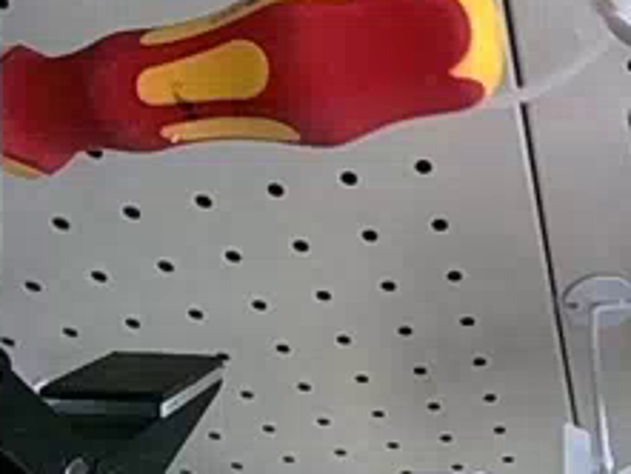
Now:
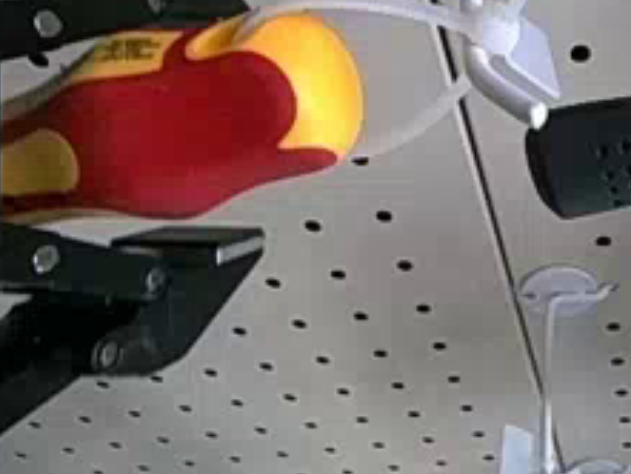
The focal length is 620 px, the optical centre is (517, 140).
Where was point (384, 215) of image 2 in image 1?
[440, 224]
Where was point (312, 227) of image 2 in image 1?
[369, 236]
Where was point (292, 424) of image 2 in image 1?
[321, 452]
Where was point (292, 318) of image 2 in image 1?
[337, 333]
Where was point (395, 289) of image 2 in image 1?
[442, 302]
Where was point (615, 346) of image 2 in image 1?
out of view
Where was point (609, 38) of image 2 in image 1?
out of view
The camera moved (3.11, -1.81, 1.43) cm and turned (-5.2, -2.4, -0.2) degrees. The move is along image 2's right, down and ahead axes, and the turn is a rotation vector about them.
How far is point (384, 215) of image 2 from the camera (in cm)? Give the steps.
Match in image 1: (440, 224)
Lens distortion: small
Corrected for the turn = (440, 224) rotated by (5.2, 2.4, 0.2) degrees = (467, 167)
Shift in x = 467 - 384 = 83 px
Pixels from centre = 467 - 517 = -50 px
Depth = (focal length * move right - pixels from centre * move ahead) / shift = (620 * 3.11 - (-50) * 1.43) / 83 = (1928.2 - (-71.5)) / 83 = 1999.7 / 83 = 24.1 cm
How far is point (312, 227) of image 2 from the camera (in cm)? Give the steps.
Match in image 1: (369, 236)
Lens distortion: small
Corrected for the turn = (369, 236) rotated by (5.2, 2.4, 0.2) degrees = (397, 178)
Shift in x = 397 - 312 = 85 px
Pixels from centre = 397 - 517 = -120 px
Depth = (focal length * move right - pixels from centre * move ahead) / shift = (620 * 3.11 - (-120) * 1.43) / 85 = (1928.2 - (-171.6)) / 85 = 2099.8 / 85 = 24.7 cm
